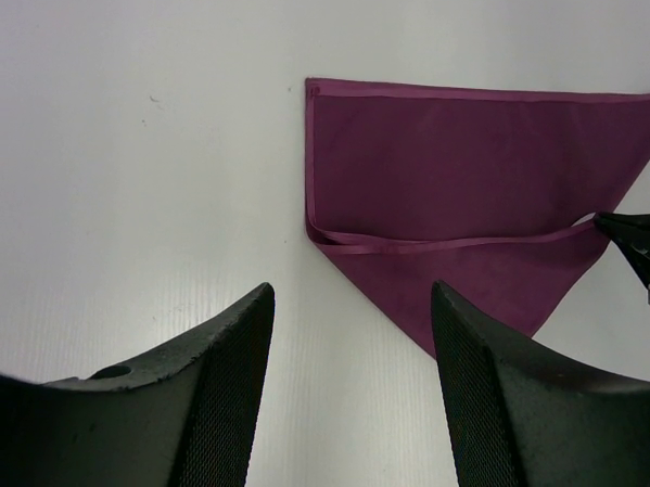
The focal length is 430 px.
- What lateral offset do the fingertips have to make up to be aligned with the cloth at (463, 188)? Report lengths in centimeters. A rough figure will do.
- Approximately 12 centimeters to the right.
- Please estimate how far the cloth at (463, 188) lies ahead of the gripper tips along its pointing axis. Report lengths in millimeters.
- 239 millimeters more.
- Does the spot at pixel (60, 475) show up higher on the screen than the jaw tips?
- No.
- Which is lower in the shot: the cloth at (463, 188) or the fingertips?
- The fingertips are lower in the shot.
